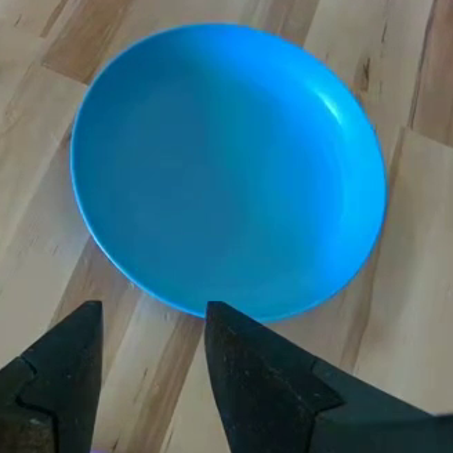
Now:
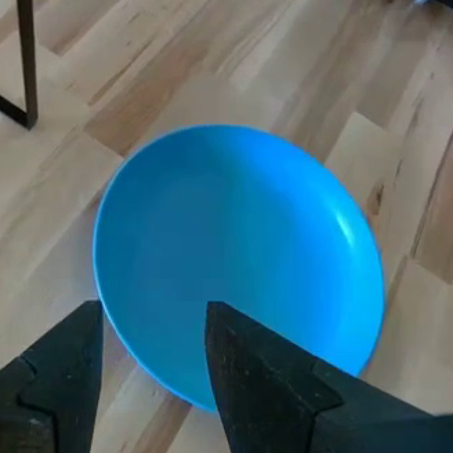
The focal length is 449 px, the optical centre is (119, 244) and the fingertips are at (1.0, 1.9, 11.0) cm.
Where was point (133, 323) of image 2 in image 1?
[131, 253]
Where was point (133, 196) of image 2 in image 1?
[105, 122]
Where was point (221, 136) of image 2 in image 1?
[187, 37]
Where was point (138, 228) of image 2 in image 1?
[118, 155]
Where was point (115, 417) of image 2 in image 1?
[132, 346]
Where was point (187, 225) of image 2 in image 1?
[168, 142]
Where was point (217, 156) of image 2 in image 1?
[188, 61]
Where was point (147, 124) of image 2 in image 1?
[106, 45]
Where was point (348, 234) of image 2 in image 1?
[339, 116]
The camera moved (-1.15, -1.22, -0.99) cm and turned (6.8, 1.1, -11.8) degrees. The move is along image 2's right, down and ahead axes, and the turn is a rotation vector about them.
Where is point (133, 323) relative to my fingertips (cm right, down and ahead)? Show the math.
Match in image 1: (131, 253)
Lens distortion: small
Corrected for the turn = (131, 253) rotated by (-6.8, -1.1, 11.8) degrees = (115, 308)
Parallax in x = 115 − 133 = -18 px
Pixels from centre = 115 − 119 = -4 px
Depth = (focal length × move right − pixels from centre × move ahead) / parallax = (449 × (-1.15) − (-4) × (-0.99)) / (-18) = (-516.35 − 3.96) / (-18) = -520.31 / (-18) = 28.9 cm
Right of the camera = (x − centre x) × depth / focal length = (133 − 119) × 28.9 / 449 = 0.9 cm
Down from the camera = (y − centre y) × depth / focal length = (323 − 244) × 28.9 / 449 = 5.1 cm
Offset = (right, down, depth) − fingertips = (0.9, 5.1, 28.9) − (1.0, 1.9, 11.0) = (-0.1, 3.2, 17.9) cm
Would closing now pinch that exact spot? no
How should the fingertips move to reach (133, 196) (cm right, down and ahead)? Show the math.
Match in image 1: (105, 122)
Lens distortion: small
Corrected for the turn = (105, 122) rotated by (-6.8, -1.1, 11.8) degrees = (116, 176)
Parallax in y = 176 − 196 = -20 px
Pixels from centre = 176 − 244 = -68 px
Depth = (focal length × move down − pixels from centre × move ahead) / parallax = (449 × (-1.22) − (-68) × (-0.99)) / (-20) = (-547.78 − 67.32) / (-20) = -615.1 / (-20) = 30.8 cm
Right of the camera = (x − centre x) × depth / focal length = (133 − 119) × 30.8 / 449 = 1.0 cm
Down from the camera = (y − centre y) × depth / focal length = (196 − 244) × 30.8 / 449 = -3.3 cm
Offset = (right, down, depth) − fingertips = (1.0, -3.3, 30.8) − (1.0, 1.9, 11.0) = (0.0, -5.2, 19.8) cm
Would closing now pinch that exact spot? no
